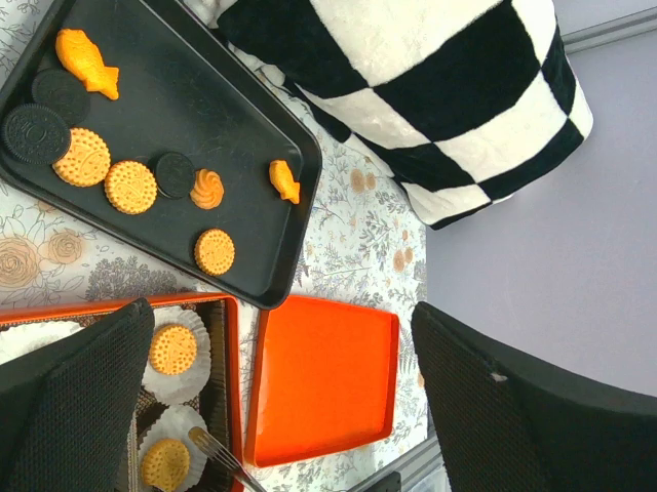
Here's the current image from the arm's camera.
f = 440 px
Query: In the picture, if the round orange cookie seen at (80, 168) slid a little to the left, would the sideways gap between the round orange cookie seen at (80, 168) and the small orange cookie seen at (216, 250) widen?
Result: yes
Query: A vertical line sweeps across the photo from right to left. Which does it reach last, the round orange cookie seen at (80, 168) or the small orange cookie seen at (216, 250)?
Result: the round orange cookie
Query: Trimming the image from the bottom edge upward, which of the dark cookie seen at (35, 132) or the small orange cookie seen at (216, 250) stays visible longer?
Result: the dark cookie
